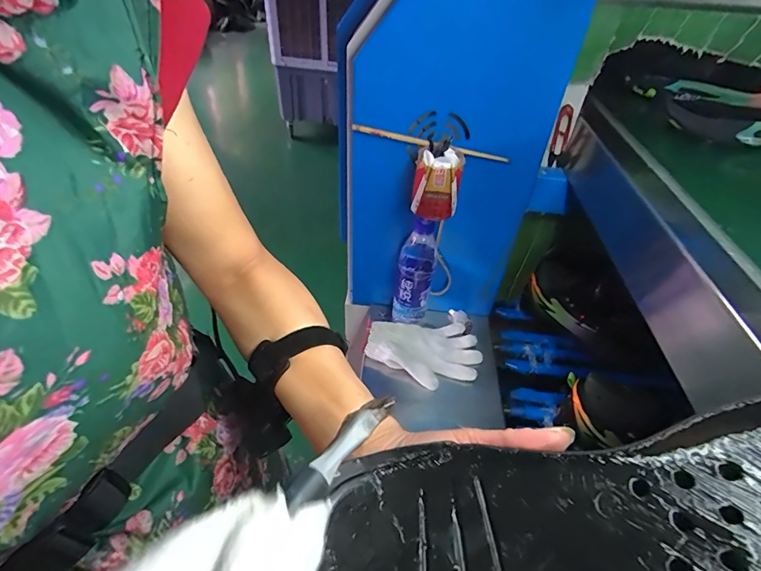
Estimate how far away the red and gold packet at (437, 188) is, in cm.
59.1
